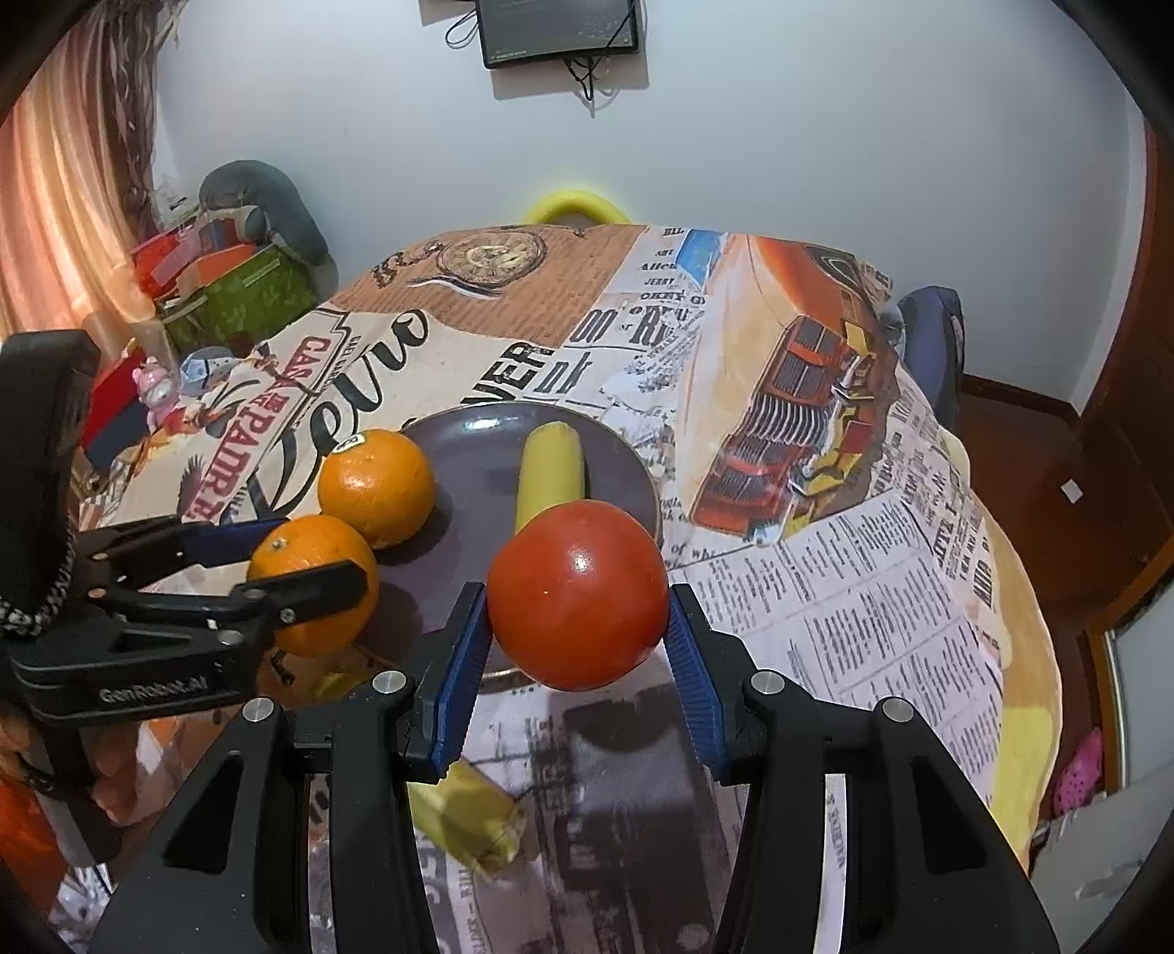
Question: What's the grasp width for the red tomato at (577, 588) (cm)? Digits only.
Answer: 4.5

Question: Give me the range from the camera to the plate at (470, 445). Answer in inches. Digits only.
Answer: 11.7

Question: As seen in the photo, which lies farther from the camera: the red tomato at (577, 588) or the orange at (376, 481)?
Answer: orange

